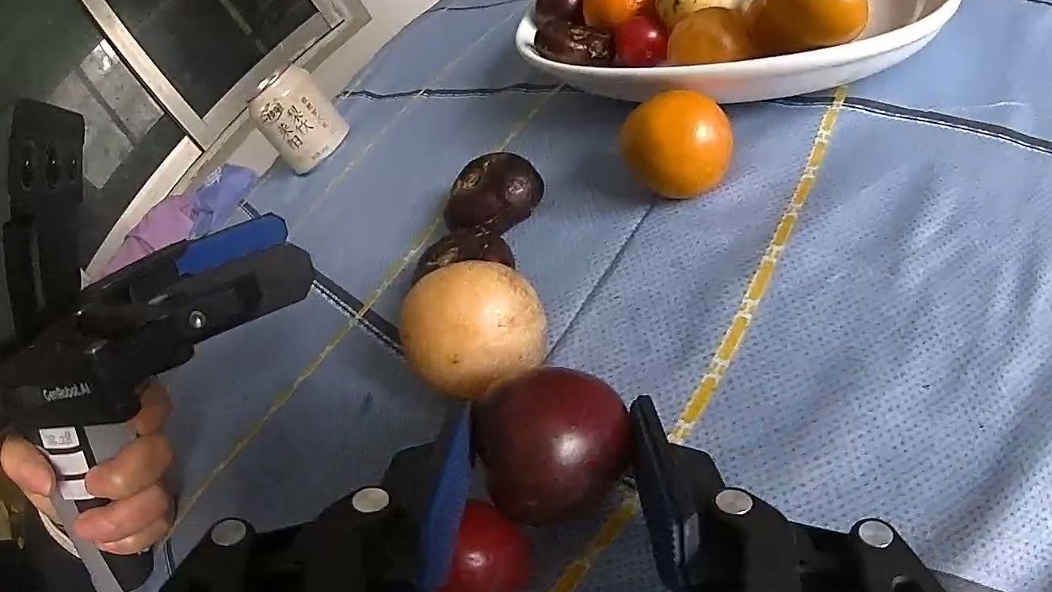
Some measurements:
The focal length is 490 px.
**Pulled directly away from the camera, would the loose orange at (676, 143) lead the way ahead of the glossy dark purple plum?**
yes

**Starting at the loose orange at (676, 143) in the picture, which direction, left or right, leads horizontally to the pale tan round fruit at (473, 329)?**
left

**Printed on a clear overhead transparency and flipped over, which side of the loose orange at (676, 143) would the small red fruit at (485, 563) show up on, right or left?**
right

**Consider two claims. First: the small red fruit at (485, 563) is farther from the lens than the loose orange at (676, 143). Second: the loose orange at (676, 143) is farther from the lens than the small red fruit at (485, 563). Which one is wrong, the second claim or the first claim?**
the first claim

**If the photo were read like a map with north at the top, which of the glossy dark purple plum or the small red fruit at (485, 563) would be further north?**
the glossy dark purple plum

